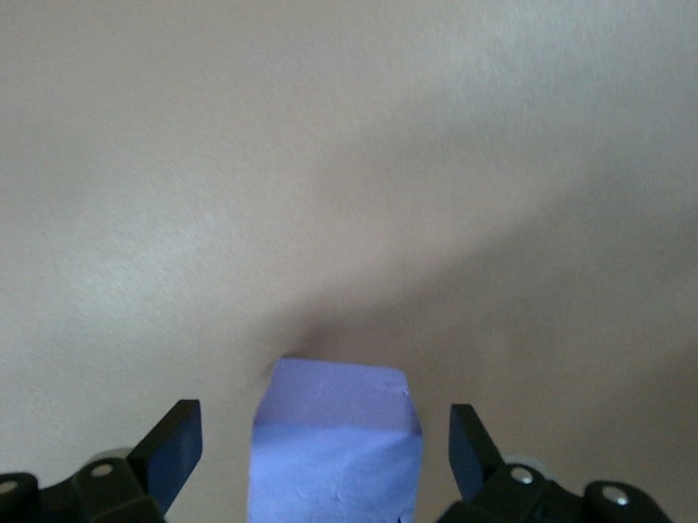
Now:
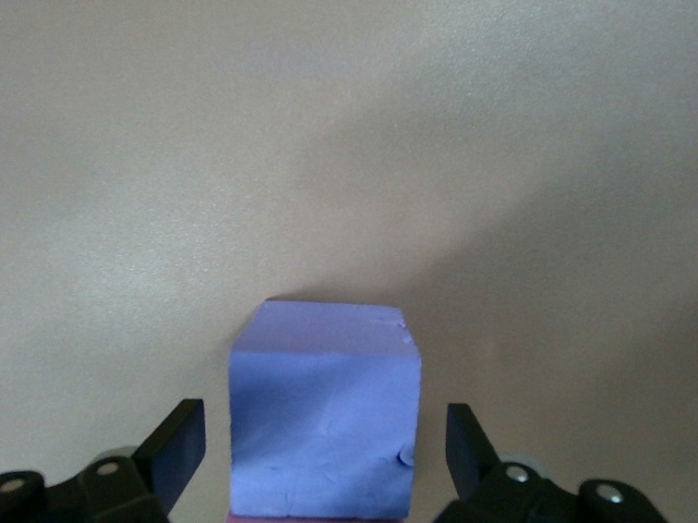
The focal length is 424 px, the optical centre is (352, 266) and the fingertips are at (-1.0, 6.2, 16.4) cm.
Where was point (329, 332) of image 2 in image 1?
[341, 400]
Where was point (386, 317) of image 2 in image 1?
[392, 383]
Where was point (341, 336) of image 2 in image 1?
[352, 405]
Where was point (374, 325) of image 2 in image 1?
[381, 392]
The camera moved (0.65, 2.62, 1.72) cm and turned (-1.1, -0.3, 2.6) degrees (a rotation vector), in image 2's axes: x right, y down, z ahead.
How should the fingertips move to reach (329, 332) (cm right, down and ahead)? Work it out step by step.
In image 1: (341, 400)
Lens distortion: small
With the camera's turn undone = (341, 400) rotated by (1.1, 0.3, -2.6) degrees = (349, 391)
Parallax in y = 391 − 332 = 59 px
Pixels from centre = 391 − 266 = 125 px
Depth = (focal length × move down − pixels from centre × move ahead) / parallax = (424 × 2.62 − 125 × 1.72) / 59 = (1110.88 − 215) / 59 = 895.88 / 59 = 15.2 cm
Right of the camera = (x − centre x) × depth / focal length = (329 − 352) × 15.2 / 424 = -0.8 cm
Down from the camera = (y − centre y) × depth / focal length = (332 − 266) × 15.2 / 424 = 2.4 cm
Offset = (right, down, depth) − fingertips = (-0.8, 2.4, 15.2) − (-1.0, 6.2, 16.4) = (0.2, -3.8, -1.2) cm
If I closed now, would that point be between the fingertips? no
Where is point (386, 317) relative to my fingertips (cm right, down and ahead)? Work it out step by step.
In image 1: (392, 383)
Lens distortion: small
With the camera's turn undone = (392, 383) rotated by (1.1, 0.3, -2.6) degrees = (399, 372)
Parallax in y = 372 − 317 = 55 px
Pixels from centre = 372 − 266 = 106 px
Depth = (focal length × move down − pixels from centre × move ahead) / parallax = (424 × 2.62 − 106 × 1.72) / 55 = (1110.88 − 182.32) / 55 = 928.56 / 55 = 16.9 cm
Right of the camera = (x − centre x) × depth / focal length = (386 − 352) × 16.9 / 424 = 1.4 cm
Down from the camera = (y − centre y) × depth / focal length = (317 − 266) × 16.9 / 424 = 2.0 cm
Offset = (right, down, depth) − fingertips = (1.4, 2.0, 16.9) − (-1.0, 6.2, 16.4) = (2.4, -4.2, 0.5) cm
If I closed now, would that point be between the fingertips? no
